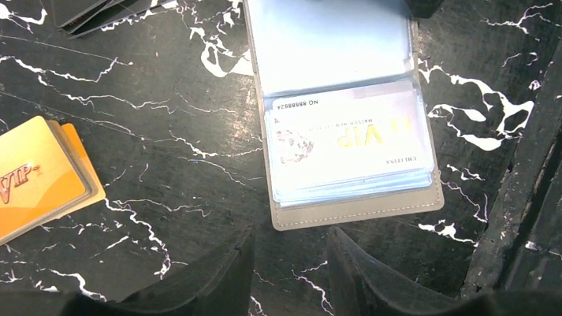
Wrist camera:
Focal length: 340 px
Carrying the thick orange card at pixel (25, 181) to the card holder at pixel (333, 55) means a horizontal move to the right in the frame.
Horizontal move in the image needed to bring the thick orange card at pixel (25, 181) to the white credit card at pixel (347, 134): right.
In this shot, the vertical image direction of the thick orange card at pixel (25, 181) with respect to the card holder at pixel (333, 55) is down.
